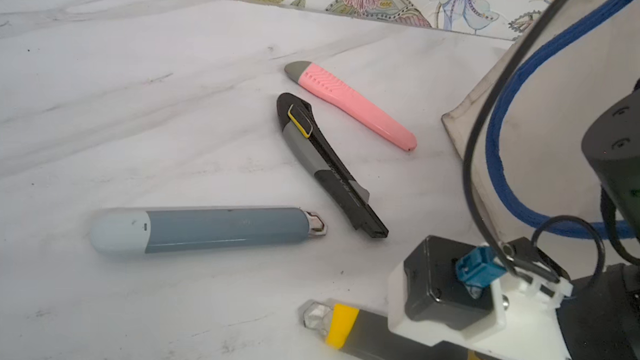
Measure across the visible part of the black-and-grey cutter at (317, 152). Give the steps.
Actual span ≈ 14.9 cm
Edge pixels: (280, 95), (373, 237)
Apparent span = sqrt((373 - 280)^2 + (237 - 95)^2) = 170 px
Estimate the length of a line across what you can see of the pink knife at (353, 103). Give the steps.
Actual span ≈ 15.6 cm
Edge pixels: (289, 63), (416, 143)
Apparent span = sqrt((416 - 289)^2 + (143 - 63)^2) = 150 px
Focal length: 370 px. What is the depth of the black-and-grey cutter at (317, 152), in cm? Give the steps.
Distance from the camera = focal length * actual span / apparent span = 370 * 14.9 / 170 = 32.4 cm
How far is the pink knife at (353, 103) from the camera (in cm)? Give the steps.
Distance from the camera = focal length * actual span / apparent span = 370 * 15.6 / 150 = 38.5 cm
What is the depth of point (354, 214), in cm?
30.9
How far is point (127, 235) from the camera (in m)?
0.234
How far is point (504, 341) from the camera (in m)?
0.162
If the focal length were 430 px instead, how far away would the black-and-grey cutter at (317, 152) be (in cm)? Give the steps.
Distance from the camera = focal length * actual span / apparent span = 430 * 14.9 / 170 = 37.7 cm
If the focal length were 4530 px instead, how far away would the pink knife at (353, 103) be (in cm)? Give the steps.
Distance from the camera = focal length * actual span / apparent span = 4530 * 15.6 / 150 = 471.1 cm
